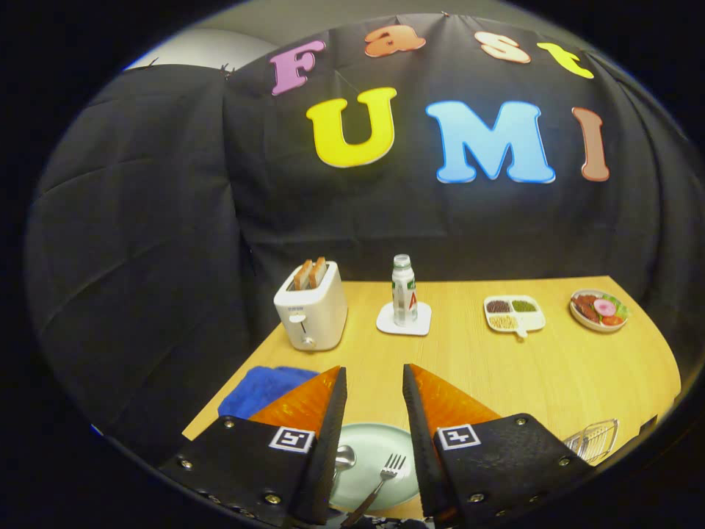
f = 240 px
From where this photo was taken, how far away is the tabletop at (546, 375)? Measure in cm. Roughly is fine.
31 centimetres.
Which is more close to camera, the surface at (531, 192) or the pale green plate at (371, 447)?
The pale green plate at (371, 447).
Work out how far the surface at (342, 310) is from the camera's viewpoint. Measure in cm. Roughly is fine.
65 centimetres.
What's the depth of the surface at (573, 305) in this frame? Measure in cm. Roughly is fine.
45 centimetres.
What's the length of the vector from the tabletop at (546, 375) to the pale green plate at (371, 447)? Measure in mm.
376 millimetres.
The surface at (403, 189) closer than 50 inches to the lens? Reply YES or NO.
YES.
